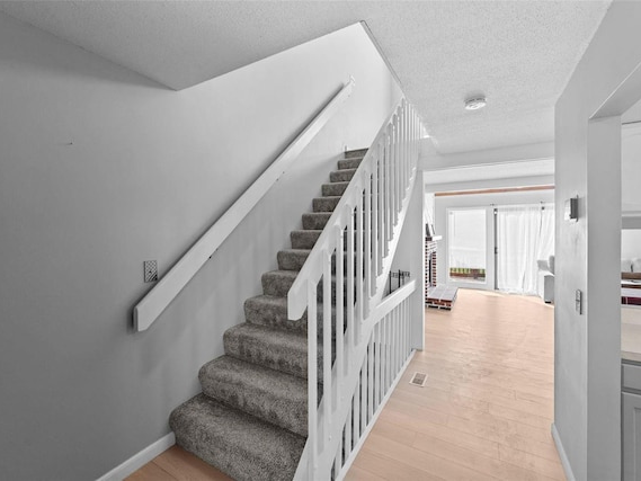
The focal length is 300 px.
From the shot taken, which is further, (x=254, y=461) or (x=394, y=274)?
(x=394, y=274)

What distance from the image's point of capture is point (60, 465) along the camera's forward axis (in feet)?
4.26

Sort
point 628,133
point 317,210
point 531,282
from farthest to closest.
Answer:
point 531,282 → point 317,210 → point 628,133

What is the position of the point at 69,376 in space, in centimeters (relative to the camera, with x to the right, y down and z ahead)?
(-115, 62, 133)

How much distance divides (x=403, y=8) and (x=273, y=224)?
180cm

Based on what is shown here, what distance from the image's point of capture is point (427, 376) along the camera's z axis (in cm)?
282

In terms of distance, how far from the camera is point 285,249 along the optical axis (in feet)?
9.01

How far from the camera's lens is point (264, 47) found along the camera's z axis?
1311 mm

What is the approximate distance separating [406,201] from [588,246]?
1487 millimetres

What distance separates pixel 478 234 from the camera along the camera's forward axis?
7152 millimetres

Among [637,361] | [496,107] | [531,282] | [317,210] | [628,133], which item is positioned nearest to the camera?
[637,361]

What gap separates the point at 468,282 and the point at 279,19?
24.1 feet

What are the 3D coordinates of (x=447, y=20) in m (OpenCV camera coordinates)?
(0.49, -0.85, 1.19)

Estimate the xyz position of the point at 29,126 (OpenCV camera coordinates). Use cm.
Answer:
(-120, -47, 120)

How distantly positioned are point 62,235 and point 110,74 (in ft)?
2.70

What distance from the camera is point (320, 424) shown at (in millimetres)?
1401

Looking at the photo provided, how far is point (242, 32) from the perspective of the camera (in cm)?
118

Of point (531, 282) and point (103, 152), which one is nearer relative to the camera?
point (103, 152)

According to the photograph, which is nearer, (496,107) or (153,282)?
(153,282)

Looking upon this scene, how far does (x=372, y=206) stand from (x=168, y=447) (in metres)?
1.99

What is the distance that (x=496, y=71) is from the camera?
5.34 feet

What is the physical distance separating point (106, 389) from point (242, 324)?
0.90 meters

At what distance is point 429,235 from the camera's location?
19.7ft
